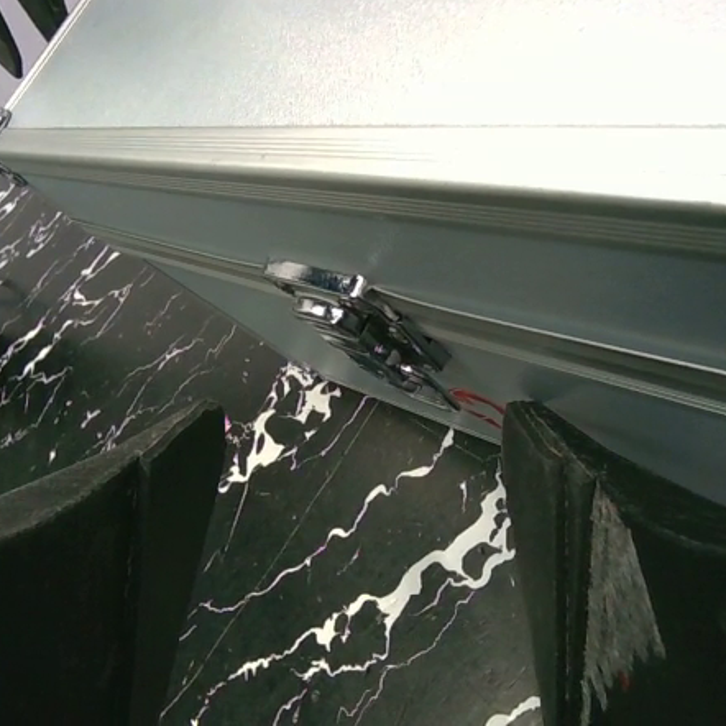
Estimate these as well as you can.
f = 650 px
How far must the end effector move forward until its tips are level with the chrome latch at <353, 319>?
Roughly 0.9 centimeters ahead of the tips.

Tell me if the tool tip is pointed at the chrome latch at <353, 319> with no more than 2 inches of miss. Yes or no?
Yes

